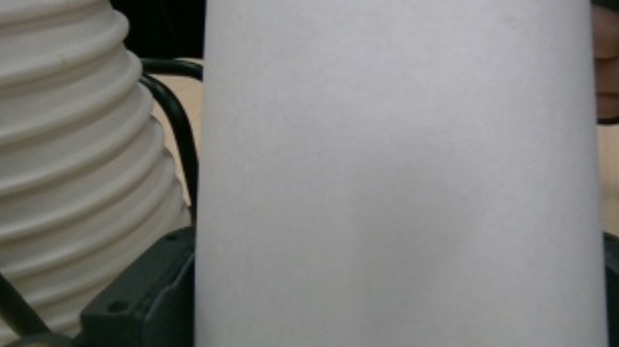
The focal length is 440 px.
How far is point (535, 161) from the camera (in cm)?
6.1
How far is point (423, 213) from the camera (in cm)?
5.8
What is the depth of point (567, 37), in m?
0.07
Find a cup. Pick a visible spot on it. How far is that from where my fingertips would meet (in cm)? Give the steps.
Where the fingertips would meet: pixel (379, 243), depth ≈ 11.2 cm
Cup: pixel (400, 219), depth ≈ 5.8 cm
Forward = object depth − fingertip depth = 5.8 − 11.2 = -5.4 cm
Right of the fingertips ≈ -0.2 cm
Down from the fingertips ≈ -0.6 cm
Distance = √(forward² + right² + down²) = √((-5.4)² + (-0.2)² + (-0.6)²) = 5.4 cm
